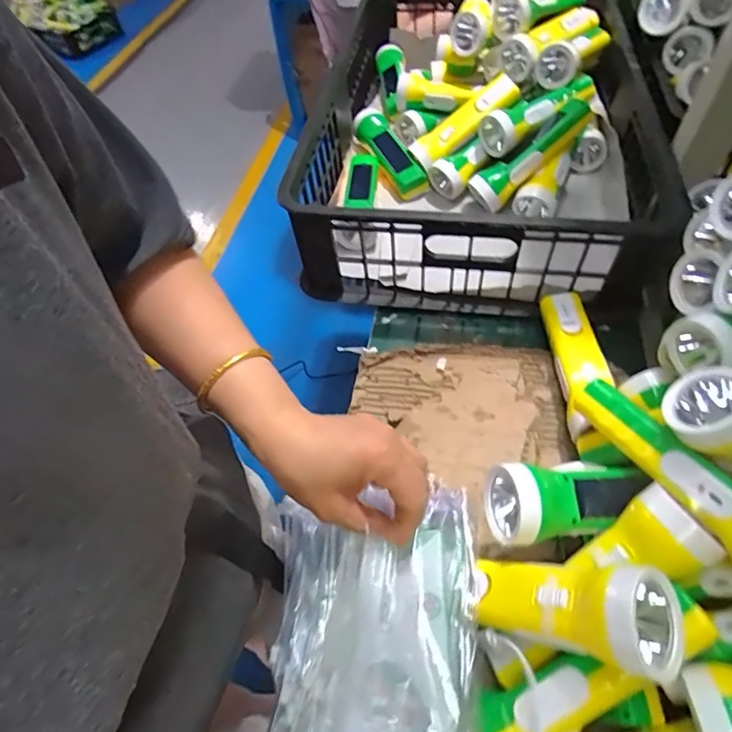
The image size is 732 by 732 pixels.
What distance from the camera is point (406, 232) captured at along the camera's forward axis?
1.548 feet

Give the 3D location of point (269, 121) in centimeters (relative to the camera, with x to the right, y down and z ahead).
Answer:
(-41.7, -106.7, 206.6)

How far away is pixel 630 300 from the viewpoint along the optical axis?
1.706 feet

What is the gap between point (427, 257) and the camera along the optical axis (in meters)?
0.493

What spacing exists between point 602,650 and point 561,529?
0.268 ft

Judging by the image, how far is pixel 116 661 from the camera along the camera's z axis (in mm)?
208

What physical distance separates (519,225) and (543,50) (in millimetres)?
308

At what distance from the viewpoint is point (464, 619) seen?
1.052 feet

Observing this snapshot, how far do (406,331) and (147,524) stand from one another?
380 mm

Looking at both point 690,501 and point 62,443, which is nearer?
point 62,443

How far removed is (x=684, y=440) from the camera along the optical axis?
0.300 meters

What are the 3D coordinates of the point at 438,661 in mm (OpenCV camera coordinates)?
(47, 189, 312)

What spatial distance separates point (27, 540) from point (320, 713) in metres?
0.243

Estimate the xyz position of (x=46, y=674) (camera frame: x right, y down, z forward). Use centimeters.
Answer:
(-12.0, 11.5, 19.0)

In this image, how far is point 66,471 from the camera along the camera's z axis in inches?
7.15

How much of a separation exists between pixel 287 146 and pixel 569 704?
211.9 centimetres

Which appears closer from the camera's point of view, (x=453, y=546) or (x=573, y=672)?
(x=573, y=672)

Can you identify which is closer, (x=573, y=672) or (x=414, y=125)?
(x=573, y=672)

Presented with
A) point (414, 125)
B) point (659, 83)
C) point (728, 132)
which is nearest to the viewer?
point (728, 132)

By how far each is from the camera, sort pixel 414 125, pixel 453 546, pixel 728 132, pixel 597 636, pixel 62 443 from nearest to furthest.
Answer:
pixel 62 443, pixel 597 636, pixel 453 546, pixel 728 132, pixel 414 125

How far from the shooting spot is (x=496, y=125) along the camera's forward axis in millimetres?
571

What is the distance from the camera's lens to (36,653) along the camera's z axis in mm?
186

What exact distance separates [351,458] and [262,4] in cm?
226.3
